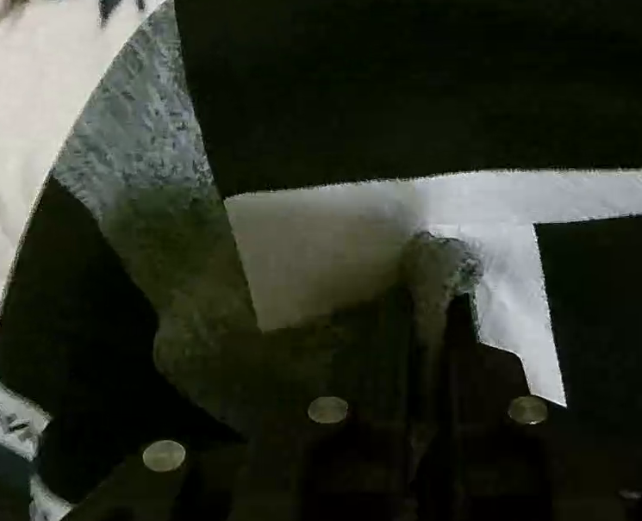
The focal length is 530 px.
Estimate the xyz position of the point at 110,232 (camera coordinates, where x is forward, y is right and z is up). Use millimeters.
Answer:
(153, -64, 6)

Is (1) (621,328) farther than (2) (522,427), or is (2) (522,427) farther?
(1) (621,328)

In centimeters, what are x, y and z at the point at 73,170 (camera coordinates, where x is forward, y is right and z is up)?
(15.5, -8.0, 2.5)

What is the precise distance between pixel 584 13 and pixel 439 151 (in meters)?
0.060

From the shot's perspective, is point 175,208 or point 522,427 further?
point 175,208

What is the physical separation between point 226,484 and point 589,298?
9.6 cm

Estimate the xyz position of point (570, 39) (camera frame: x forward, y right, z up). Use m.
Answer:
(0.121, 0.065, 0.058)

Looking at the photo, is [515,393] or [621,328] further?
[621,328]

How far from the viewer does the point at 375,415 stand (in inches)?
3.32

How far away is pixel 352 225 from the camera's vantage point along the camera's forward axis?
12.8 cm

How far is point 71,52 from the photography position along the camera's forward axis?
0.602 ft

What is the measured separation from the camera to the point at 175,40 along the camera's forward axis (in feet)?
0.483

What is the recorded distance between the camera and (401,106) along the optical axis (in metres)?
0.127

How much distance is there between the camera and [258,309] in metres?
0.137

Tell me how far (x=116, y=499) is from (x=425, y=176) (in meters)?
0.095

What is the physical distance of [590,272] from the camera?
0.120m

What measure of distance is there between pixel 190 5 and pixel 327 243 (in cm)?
8.6

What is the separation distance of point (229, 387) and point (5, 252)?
123 mm

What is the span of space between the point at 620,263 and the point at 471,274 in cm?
4.0

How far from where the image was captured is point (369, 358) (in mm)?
98

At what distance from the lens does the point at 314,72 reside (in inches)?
5.30
